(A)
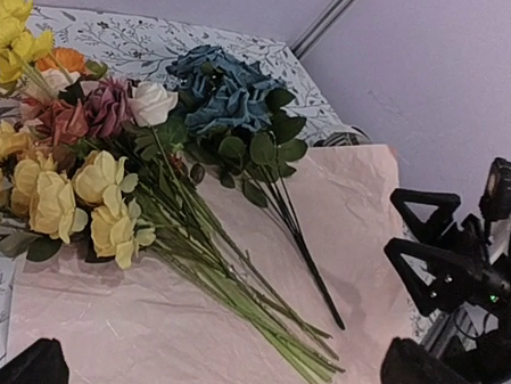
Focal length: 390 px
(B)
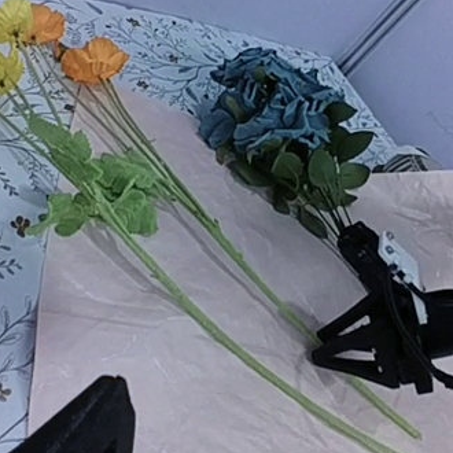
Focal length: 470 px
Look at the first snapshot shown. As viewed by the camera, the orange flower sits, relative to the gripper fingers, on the left.
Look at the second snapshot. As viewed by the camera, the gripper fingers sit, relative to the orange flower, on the right.
